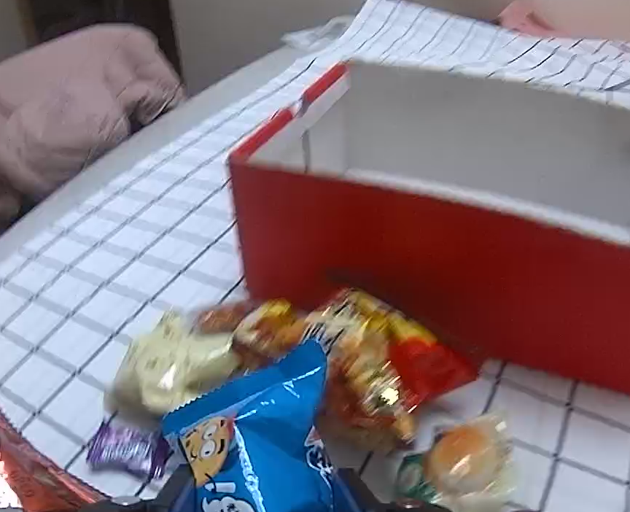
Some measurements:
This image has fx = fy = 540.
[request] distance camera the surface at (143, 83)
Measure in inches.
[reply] 45
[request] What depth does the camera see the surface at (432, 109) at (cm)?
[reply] 46
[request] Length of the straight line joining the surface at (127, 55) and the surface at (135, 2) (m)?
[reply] 1.88
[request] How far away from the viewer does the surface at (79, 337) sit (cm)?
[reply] 35
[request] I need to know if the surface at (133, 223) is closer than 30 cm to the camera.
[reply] no
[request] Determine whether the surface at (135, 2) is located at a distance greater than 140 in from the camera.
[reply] no
